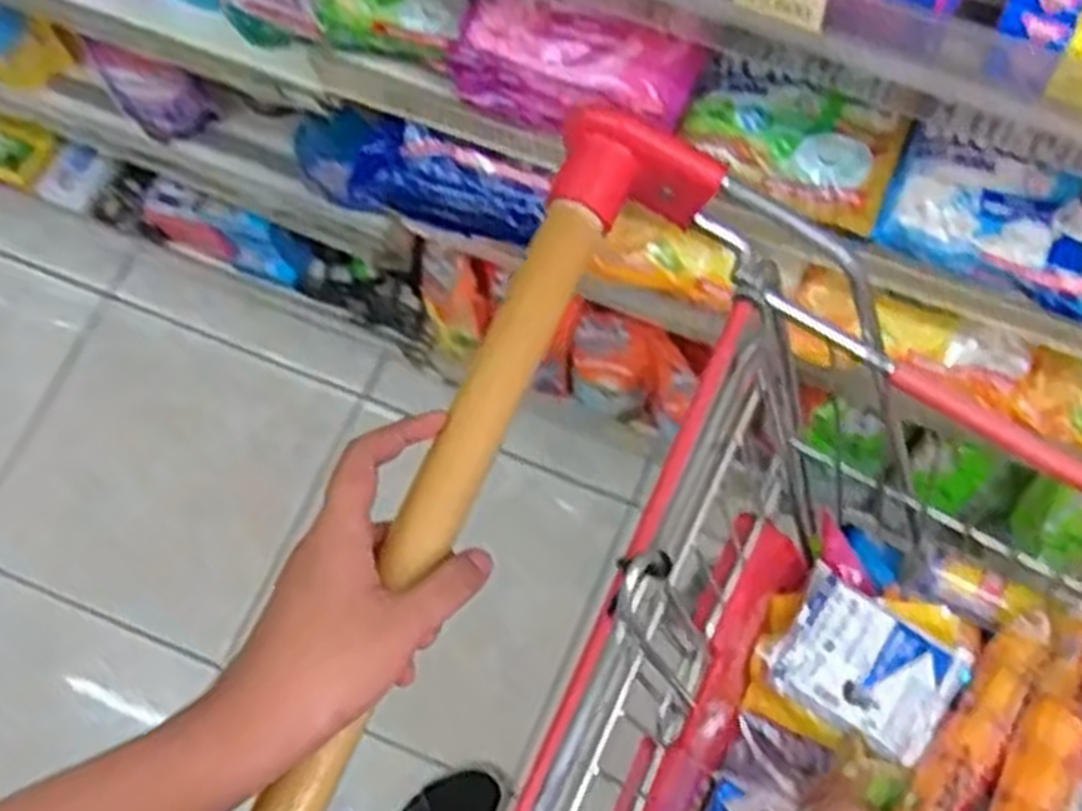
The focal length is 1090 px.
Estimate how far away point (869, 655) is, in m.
0.725
